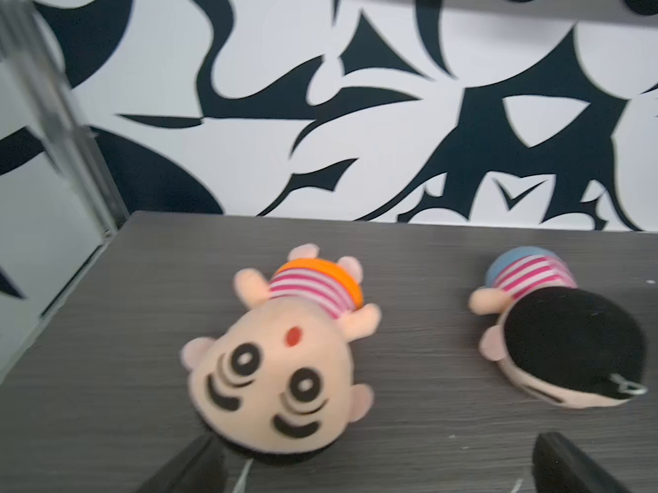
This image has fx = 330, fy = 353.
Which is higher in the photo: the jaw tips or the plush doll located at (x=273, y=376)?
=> the plush doll located at (x=273, y=376)
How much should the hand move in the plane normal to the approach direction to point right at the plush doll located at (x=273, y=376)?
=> 6.4 cm to the left / 7.1 cm down
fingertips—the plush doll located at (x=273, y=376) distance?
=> roughly 14.0 cm
